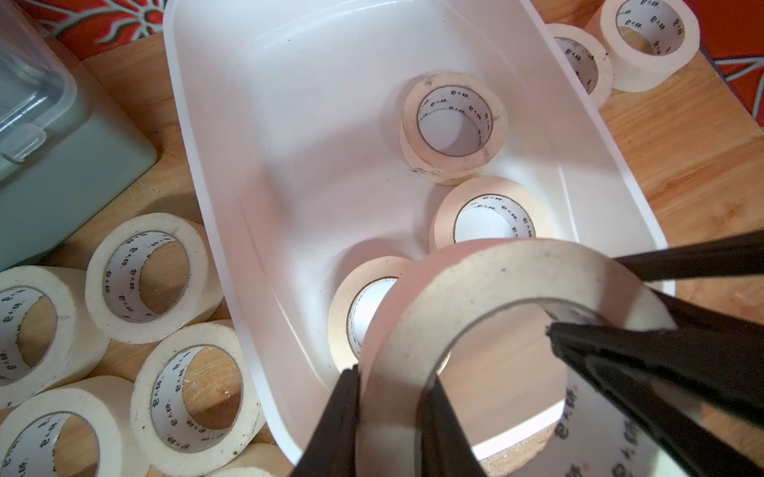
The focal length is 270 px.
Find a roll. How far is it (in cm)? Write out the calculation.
Position in the image: (123, 317)
Edges: (131, 219), (165, 337)
Apparent size = √((165 - 131)² + (337 - 219)²) = 123 px
Real size ≈ 11.3 cm
Depth = focal length × real size / apparent size = 270 × 11.3 / 123 = 24.8 cm
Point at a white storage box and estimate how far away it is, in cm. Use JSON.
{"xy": [295, 76], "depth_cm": 33.1}
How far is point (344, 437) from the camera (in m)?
0.060
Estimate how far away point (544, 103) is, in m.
0.273
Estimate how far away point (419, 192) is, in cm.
30.4
